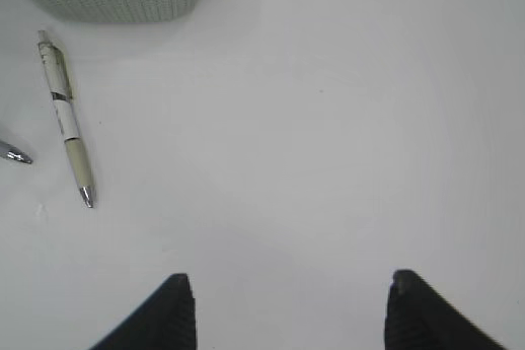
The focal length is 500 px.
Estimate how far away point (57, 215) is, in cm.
38.6
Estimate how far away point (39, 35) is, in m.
0.407
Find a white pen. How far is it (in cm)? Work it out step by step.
Position in the image: (52, 56)
Opposite edges: (46, 33), (89, 207)
Span in pixels = √((89 − 46)² + (207 − 33)²) = 179 px
Real span ≈ 14.9 cm
Distance from the camera = focal length × real span ÷ span in pixels = 500 × 14.9 ÷ 179 = 41.6 cm
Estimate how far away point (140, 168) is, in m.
0.402
